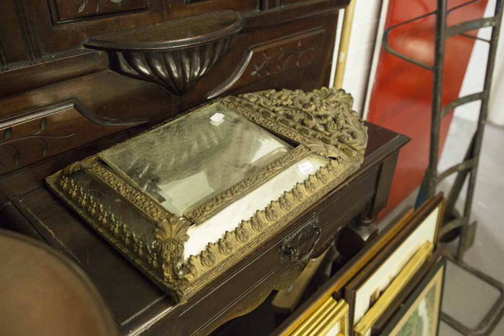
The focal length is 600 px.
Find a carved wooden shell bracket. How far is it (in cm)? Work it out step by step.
Position in the image: (172, 48)
Endpoints: (85, 45), (235, 38)
Apparent span = √((235 - 85)² + (45 - 38)²) = 150 px
Real span ≈ 30.8 cm
Distance = focal length × real span / apparent span = 600 × 30.8 / 150 = 123.2 cm
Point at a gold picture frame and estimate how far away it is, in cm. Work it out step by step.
Position in the image: (235, 241)
Endpoints: (106, 239), (366, 128)
Apparent span = √((366 - 106)² + (239 - 128)²) = 283 px
Real span ≈ 55.8 cm
Distance = focal length × real span / apparent span = 600 × 55.8 / 283 = 118.3 cm
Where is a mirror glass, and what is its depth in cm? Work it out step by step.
Position in the image: (194, 156)
Endpoints: (115, 172), (292, 146)
Apparent span = √((292 - 115)² + (172 - 146)²) = 179 px
Real span ≈ 37.7 cm
Distance = focal length × real span / apparent span = 600 × 37.7 / 179 = 126.4 cm
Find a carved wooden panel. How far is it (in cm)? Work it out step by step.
Position in the image: (276, 59)
Endpoints: (208, 95), (322, 37)
Apparent span = √((322 - 208)² + (95 - 37)²) = 128 px
Real span ≈ 33.9 cm
Distance = focal length × real span / apparent span = 600 × 33.9 / 128 = 158.9 cm
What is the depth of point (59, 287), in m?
0.773
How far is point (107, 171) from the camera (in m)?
1.217
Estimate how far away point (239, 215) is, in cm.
115.6
